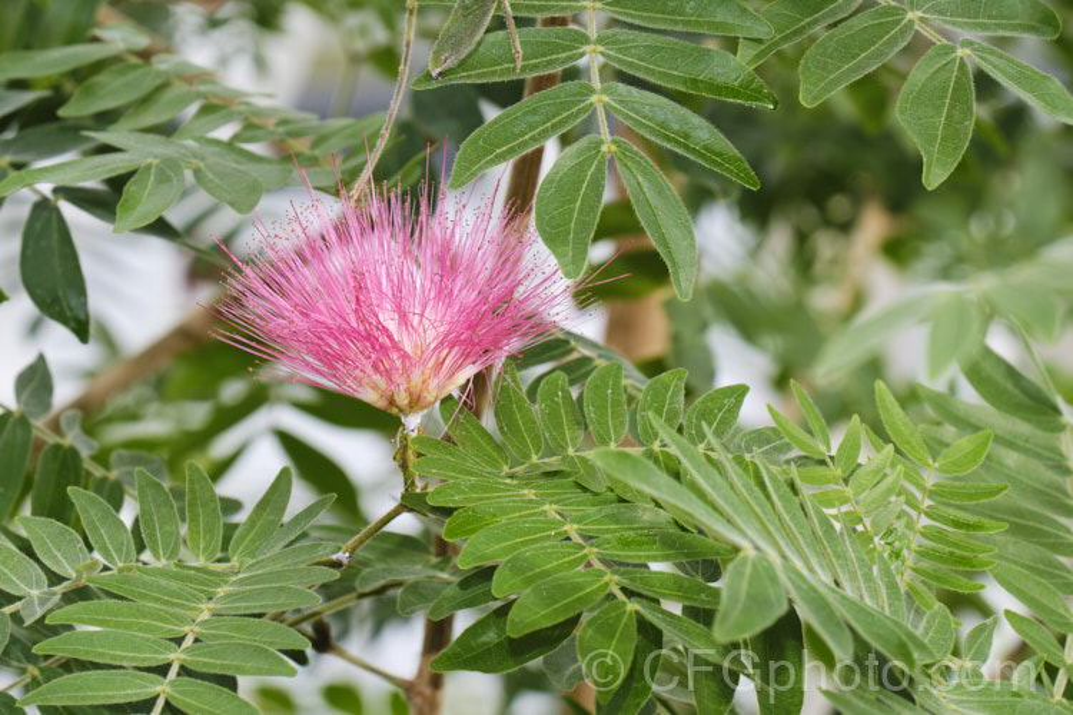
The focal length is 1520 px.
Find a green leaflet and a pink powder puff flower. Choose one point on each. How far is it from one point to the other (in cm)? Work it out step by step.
Green leaflet: pixel (684, 66), depth ≈ 24.9 cm
Pink powder puff flower: pixel (392, 296), depth ≈ 24.9 cm
Offset across the image ≈ 6.1 cm
Depth offset = 24.9 - 24.9 = 0.0 cm
Total distance = √(offset across the image² + depth offset²) = √(6.1² + 0.0²) = 6.1 cm
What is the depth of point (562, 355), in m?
0.292
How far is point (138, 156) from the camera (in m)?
0.274
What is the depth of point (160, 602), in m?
0.232
